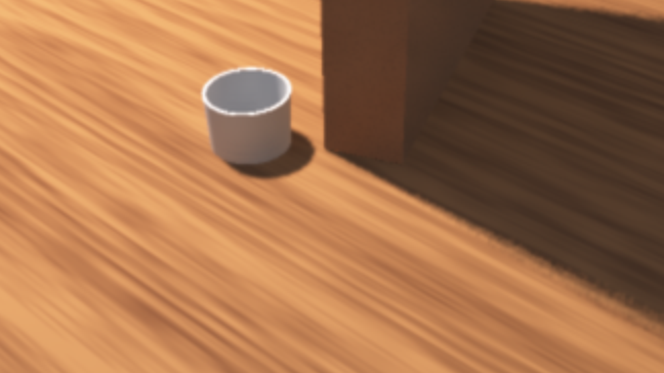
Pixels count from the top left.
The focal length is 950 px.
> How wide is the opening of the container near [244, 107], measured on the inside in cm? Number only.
4
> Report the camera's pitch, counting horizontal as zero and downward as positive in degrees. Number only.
37
